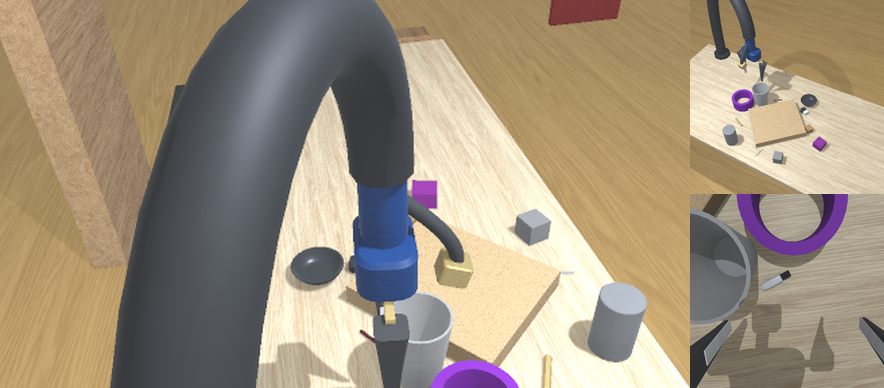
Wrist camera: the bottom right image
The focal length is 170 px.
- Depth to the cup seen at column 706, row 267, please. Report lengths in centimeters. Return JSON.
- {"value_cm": 19.7}
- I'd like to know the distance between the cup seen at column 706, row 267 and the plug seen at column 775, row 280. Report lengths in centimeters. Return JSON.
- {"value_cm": 7.8}
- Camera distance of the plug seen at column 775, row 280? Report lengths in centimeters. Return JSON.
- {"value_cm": 21.6}
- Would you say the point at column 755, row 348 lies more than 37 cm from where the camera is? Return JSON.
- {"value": false}
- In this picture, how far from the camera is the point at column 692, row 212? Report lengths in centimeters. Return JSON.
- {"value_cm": 10.8}
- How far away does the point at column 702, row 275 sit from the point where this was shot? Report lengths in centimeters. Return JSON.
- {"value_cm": 18.4}
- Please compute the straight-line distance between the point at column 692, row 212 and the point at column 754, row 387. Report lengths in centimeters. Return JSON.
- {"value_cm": 26.3}
